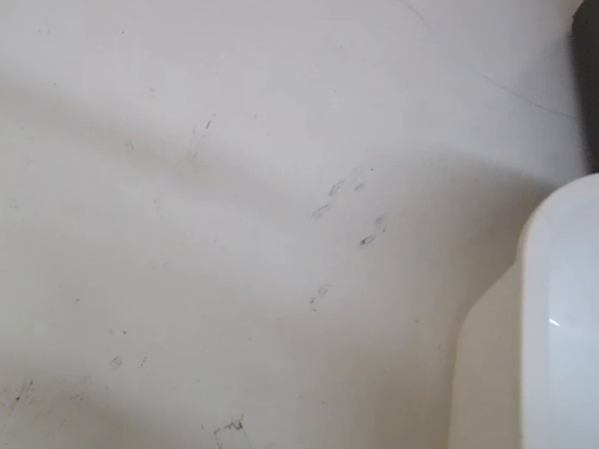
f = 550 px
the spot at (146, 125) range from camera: 11 in
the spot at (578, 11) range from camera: 16 in
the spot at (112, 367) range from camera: 8 in
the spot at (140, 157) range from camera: 11 in
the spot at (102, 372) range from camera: 8 in
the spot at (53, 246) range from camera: 9 in
